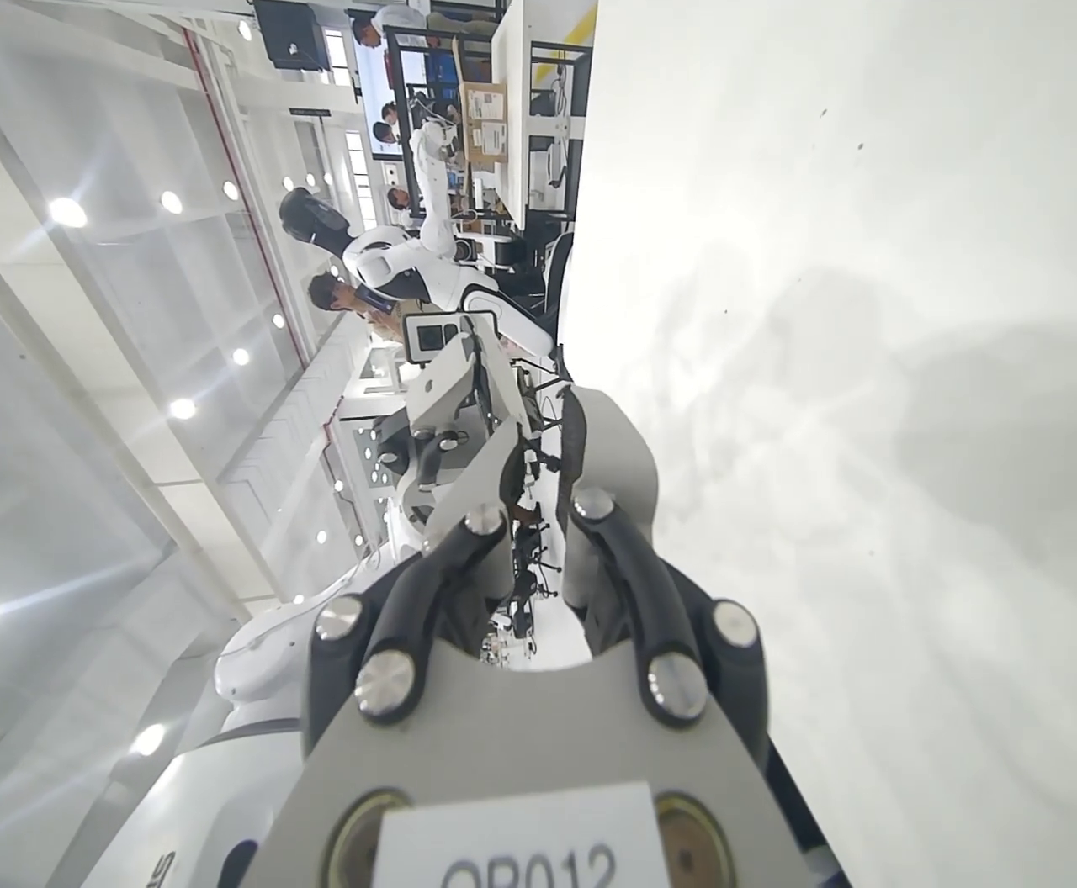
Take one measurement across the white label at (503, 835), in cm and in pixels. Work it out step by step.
True size ~ 3.2 cm
Edge pixels: (379, 835), (659, 835)
Apparent size = 659 - 379 = 280 px
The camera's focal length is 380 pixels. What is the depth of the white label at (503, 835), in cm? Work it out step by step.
Depth = focal length * true size / apparent size = 380 * 3.2 / 280 = 4.3 cm
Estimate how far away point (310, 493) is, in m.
5.261
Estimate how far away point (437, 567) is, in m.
0.075
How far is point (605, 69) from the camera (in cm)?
36.6
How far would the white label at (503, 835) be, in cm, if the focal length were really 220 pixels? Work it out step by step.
Depth = focal length * true size / apparent size = 220 * 3.2 / 280 = 2.5 cm
